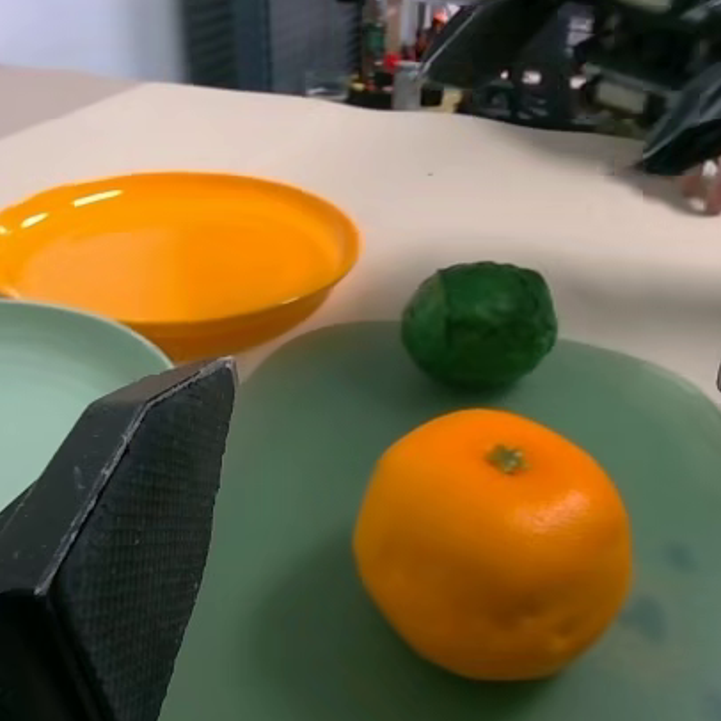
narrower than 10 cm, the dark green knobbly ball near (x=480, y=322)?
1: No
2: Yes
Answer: 2: Yes
